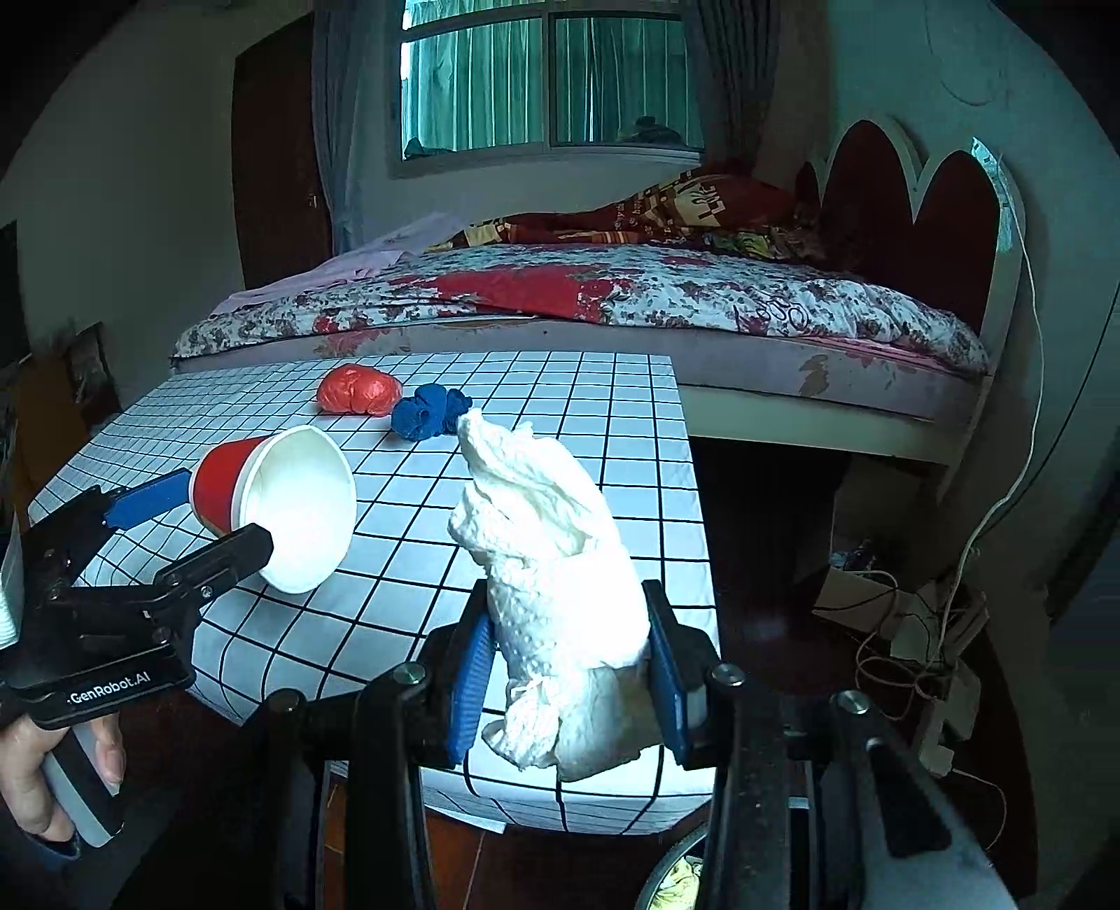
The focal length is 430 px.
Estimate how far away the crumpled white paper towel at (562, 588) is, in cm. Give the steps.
True size: about 3.4 cm
Endpoints: (489, 601), (638, 576)
Size in pixels = sqrt((638 - 489)^2 + (601 - 576)^2) = 151 px
Depth = focal length * true size / size in pixels = 430 * 3.4 / 151 = 9.7 cm
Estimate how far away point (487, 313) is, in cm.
63.9
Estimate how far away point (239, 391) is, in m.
0.568
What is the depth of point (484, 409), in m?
0.446
